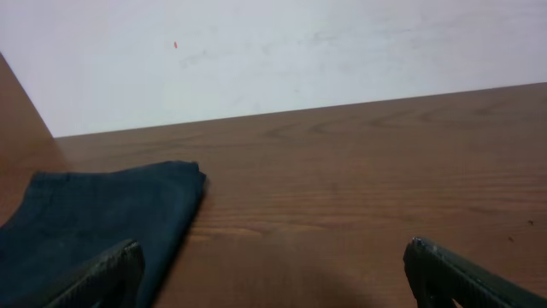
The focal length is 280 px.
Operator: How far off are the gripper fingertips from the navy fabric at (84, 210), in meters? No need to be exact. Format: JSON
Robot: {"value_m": 0.35}
